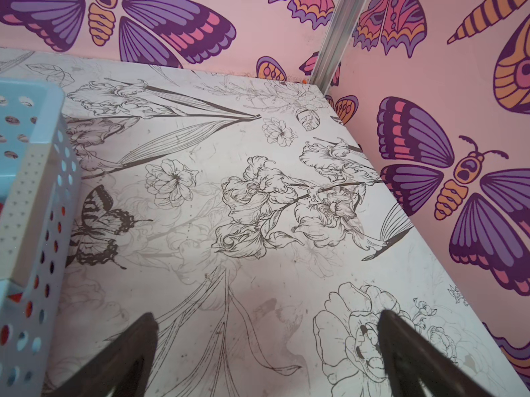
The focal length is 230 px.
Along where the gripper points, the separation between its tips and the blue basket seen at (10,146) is 12.0 centimetres.
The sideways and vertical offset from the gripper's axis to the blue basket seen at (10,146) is 21.4 centimetres left and 3.9 centimetres up.
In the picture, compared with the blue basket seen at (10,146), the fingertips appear lower.
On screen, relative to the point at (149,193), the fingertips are lower.
